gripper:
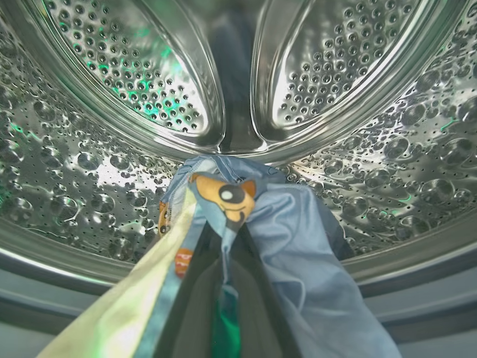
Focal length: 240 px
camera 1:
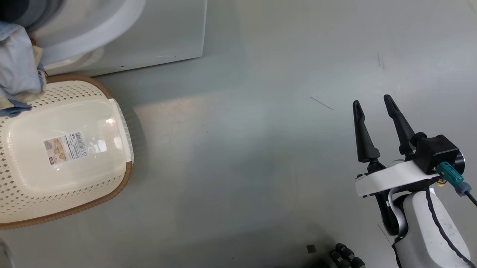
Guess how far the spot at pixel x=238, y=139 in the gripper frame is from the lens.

0.336 meters

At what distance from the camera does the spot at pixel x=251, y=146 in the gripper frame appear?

0.340 meters

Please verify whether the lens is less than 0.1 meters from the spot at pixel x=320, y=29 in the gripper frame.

no

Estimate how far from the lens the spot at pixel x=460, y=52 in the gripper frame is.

0.215 meters

